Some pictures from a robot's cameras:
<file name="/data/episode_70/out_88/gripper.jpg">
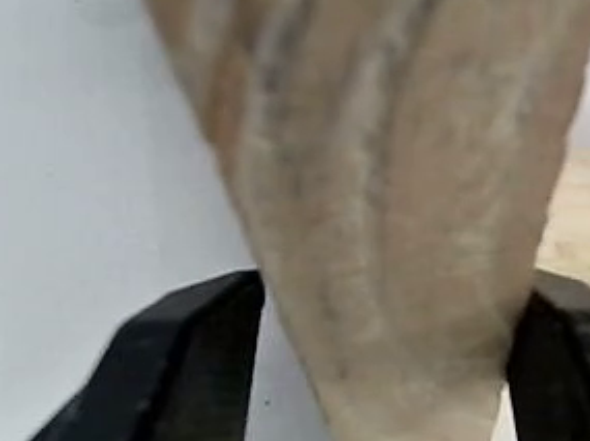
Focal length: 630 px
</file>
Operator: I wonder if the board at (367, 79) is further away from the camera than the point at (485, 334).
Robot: no
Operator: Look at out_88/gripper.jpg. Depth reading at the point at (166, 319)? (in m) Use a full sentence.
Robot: Along the camera's viewing axis, the point at (166, 319) is 0.076 metres out.
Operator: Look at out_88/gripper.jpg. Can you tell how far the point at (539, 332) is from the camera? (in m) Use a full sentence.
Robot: Looking through the camera, the point at (539, 332) is about 0.073 metres away.
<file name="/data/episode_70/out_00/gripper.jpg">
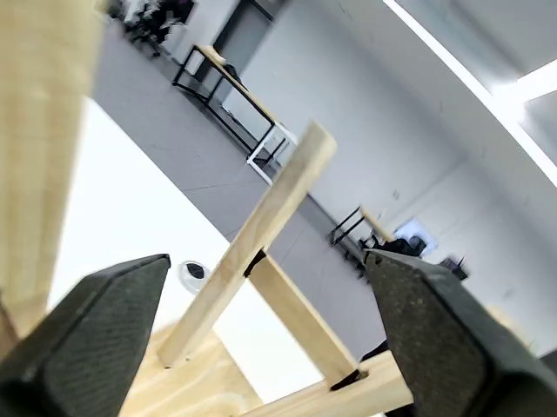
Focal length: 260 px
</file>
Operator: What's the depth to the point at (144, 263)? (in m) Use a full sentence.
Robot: From where the picture was taken, the point at (144, 263) is about 0.083 metres away.
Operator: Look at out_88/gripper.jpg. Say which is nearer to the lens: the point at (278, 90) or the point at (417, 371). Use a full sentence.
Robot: Comparing the point at (278, 90) and the point at (417, 371), the smaller distance from the camera belongs to the point at (278, 90).
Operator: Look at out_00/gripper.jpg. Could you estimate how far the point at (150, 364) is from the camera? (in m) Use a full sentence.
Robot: Relative to the camera, the point at (150, 364) sits at a depth of 0.238 metres.
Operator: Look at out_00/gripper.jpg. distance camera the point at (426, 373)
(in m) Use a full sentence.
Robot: The point at (426, 373) is at a depth of 0.065 metres.
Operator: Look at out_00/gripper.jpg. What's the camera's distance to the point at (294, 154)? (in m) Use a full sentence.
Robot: The camera sees the point at (294, 154) at a depth of 0.178 metres.
